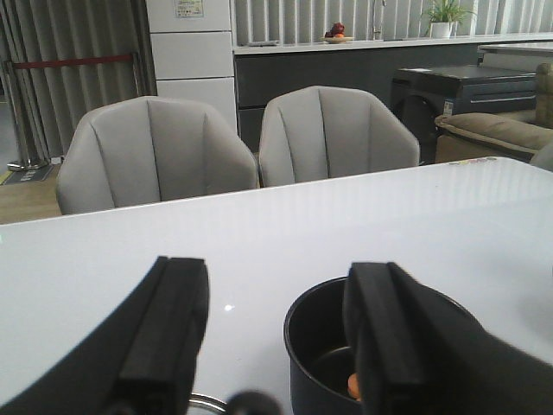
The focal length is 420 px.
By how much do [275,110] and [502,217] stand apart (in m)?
0.675

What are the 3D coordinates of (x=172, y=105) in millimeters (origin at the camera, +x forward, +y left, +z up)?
(1160, 286, 225)

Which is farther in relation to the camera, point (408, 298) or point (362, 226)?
point (362, 226)

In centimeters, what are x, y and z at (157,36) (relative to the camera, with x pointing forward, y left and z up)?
(299.1, 83.8, 106.2)

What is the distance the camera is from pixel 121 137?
1.099 m

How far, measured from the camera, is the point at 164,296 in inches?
3.69

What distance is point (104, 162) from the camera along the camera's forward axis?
1073 mm

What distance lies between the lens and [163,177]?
116.0 cm

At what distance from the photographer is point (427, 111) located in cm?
215.3

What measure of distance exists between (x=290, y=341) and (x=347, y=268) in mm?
265

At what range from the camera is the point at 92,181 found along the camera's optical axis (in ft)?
3.389

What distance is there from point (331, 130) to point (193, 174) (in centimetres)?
43.4

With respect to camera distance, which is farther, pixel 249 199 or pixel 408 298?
pixel 249 199

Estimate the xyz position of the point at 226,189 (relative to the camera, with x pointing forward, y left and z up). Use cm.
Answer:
(114.0, 13.6, -0.4)

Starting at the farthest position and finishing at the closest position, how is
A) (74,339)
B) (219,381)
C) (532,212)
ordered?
(532,212)
(74,339)
(219,381)

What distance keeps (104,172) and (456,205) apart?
2.697ft

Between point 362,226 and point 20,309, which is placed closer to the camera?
point 20,309

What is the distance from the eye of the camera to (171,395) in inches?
3.04

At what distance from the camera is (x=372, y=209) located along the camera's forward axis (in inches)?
32.21

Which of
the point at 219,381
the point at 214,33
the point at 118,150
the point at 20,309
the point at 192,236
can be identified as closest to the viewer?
the point at 219,381

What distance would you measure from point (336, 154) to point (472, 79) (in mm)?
1060

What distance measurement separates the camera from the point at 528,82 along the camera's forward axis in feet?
6.752

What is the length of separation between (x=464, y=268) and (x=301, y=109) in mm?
759
